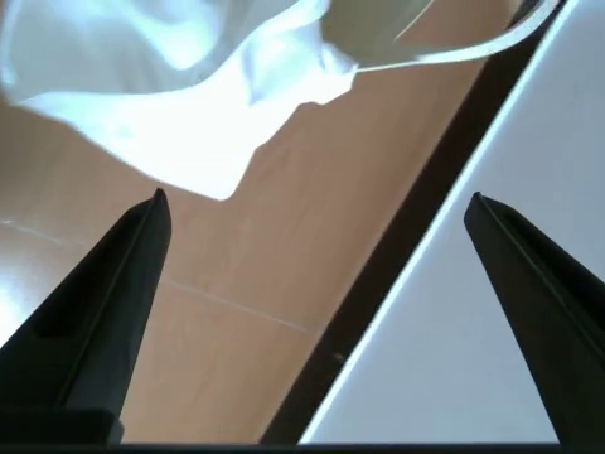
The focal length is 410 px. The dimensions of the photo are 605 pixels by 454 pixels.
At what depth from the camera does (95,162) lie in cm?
56.1

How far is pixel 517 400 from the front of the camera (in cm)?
57.2

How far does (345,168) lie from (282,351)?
1.260 ft

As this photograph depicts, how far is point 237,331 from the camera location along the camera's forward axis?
2.510 ft

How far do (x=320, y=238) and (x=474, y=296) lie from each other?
0.928 ft

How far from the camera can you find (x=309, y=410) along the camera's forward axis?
83.9 centimetres

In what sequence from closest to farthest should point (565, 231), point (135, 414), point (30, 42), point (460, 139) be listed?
1. point (30, 42)
2. point (565, 231)
3. point (135, 414)
4. point (460, 139)

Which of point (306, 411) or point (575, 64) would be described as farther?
point (306, 411)

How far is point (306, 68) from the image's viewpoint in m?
0.287

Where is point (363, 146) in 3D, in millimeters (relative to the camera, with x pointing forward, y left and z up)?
(763, -112, 147)

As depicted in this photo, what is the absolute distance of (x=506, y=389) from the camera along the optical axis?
588 mm

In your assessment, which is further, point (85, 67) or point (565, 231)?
point (565, 231)

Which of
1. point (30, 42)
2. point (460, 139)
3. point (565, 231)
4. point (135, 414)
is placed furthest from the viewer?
point (460, 139)

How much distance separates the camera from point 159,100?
0.920 ft

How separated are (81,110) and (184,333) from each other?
0.511 metres

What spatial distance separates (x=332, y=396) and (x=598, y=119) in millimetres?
665

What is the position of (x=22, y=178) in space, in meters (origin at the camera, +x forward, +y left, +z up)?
(0.527, 0.370, 0.064)

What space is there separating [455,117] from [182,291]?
0.626m

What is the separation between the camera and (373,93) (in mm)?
737

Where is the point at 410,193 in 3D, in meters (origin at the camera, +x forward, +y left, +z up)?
(0.847, -0.219, 0.068)

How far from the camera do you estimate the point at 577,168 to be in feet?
2.107

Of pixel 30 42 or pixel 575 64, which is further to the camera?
pixel 575 64

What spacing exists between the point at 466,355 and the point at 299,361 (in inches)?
13.66
